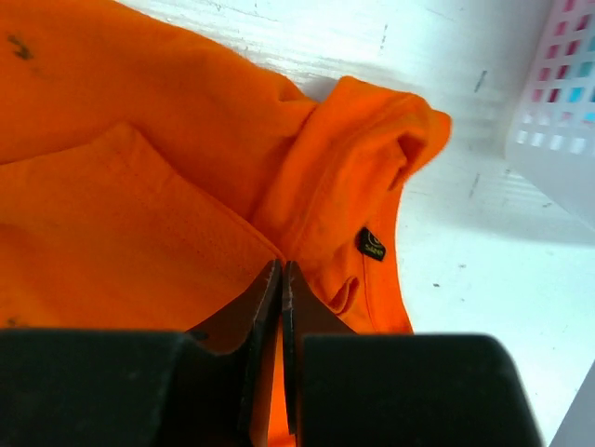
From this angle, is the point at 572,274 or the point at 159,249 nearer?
the point at 159,249

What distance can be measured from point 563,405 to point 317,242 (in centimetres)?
32.8

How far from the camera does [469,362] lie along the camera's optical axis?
0.109 feet

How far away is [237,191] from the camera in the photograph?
0.581 feet

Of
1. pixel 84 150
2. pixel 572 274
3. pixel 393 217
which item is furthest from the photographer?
pixel 572 274

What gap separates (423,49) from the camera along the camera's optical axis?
183 mm

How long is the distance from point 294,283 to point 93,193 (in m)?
0.10

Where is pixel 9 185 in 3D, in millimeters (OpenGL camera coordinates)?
(-118, 18, -148)

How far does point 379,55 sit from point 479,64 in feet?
0.19

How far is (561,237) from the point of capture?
254 mm

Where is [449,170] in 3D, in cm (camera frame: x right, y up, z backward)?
(8.9, 3.4, -21.3)

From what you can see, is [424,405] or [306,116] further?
[306,116]

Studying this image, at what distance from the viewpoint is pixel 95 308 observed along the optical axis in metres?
0.18

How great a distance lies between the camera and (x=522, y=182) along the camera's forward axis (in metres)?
0.23

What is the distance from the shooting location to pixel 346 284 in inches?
7.85

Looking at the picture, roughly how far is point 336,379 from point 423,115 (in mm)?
154

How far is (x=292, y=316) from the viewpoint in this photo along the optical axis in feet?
0.29
